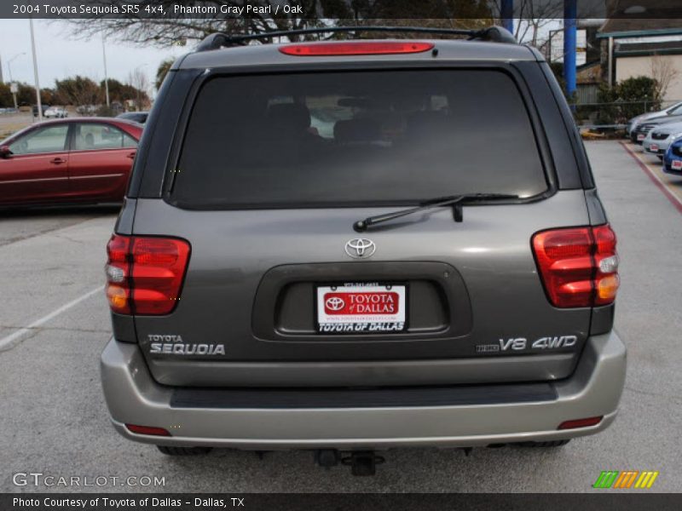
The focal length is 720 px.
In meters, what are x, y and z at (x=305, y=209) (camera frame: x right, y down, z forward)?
(-0.13, -0.16, 2.61)

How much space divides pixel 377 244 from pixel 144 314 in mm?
907

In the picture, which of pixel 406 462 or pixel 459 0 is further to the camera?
pixel 459 0

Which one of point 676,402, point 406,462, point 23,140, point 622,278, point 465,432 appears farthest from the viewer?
point 23,140

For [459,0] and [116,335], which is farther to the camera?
[459,0]

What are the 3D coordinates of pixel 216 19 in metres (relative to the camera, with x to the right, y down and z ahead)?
(-5.21, -9.95, 30.41)

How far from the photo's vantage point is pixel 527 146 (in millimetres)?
2693

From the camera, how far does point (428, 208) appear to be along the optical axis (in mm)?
2590

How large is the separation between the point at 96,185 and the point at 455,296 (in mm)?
10386

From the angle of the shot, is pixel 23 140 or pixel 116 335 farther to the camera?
pixel 23 140

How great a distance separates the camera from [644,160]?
19.4 m

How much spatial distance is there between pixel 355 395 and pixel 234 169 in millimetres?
947

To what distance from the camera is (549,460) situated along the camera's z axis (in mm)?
3508

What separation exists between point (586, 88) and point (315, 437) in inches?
1483

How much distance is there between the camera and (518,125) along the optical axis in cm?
271

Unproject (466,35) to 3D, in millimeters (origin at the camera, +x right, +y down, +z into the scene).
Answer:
(718, -1258, 4129)

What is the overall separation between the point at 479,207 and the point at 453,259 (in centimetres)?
22

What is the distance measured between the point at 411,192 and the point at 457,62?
21.7 inches

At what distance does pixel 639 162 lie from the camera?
18969 mm

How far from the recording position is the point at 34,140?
12.0 metres

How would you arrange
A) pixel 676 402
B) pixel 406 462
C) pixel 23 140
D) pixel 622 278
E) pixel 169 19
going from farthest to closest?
pixel 169 19, pixel 23 140, pixel 622 278, pixel 676 402, pixel 406 462

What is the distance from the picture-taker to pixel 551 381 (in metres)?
2.69

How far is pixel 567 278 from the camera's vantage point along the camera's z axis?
2.62 meters
